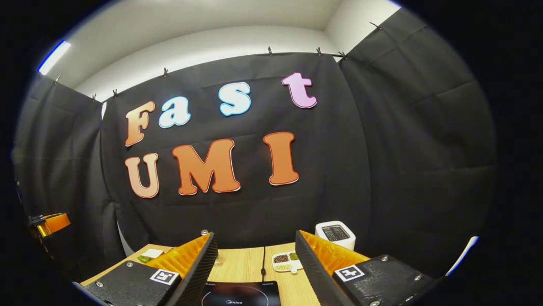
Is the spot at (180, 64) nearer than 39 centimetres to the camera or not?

nope

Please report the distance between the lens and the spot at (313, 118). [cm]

90.7 centimetres

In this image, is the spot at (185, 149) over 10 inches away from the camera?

yep

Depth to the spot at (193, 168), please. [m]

0.813 metres

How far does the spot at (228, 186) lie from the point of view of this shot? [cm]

82.4 centimetres

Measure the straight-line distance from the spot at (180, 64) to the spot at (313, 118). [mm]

1067 millimetres

